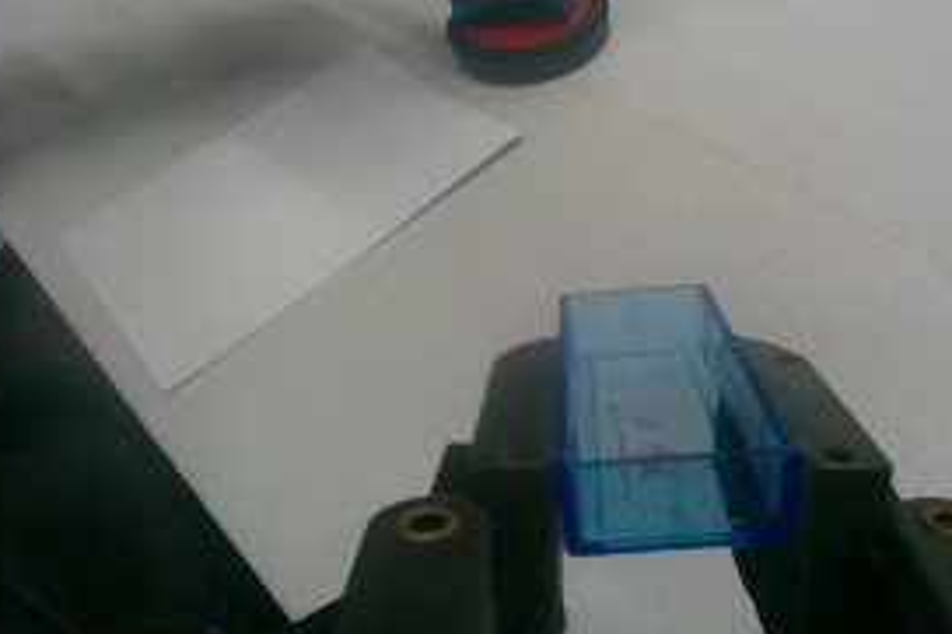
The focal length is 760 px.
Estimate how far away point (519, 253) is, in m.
0.25
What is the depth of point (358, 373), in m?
0.23
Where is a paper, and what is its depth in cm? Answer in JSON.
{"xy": [225, 239], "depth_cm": 28.0}
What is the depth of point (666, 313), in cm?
12.5
